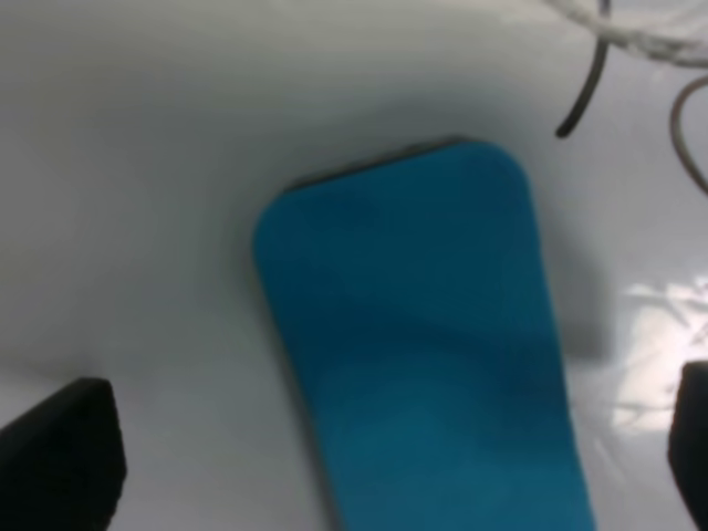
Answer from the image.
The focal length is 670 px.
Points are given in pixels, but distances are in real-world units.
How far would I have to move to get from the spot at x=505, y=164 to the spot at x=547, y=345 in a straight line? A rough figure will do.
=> 32mm.
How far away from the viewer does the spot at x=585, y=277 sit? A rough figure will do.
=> 117mm.
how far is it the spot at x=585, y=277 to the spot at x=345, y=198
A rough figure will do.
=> 44mm.
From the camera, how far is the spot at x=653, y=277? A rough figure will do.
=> 118mm.
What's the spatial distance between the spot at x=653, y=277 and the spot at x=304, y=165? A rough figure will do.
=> 63mm.
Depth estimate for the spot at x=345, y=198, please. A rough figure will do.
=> 110mm.
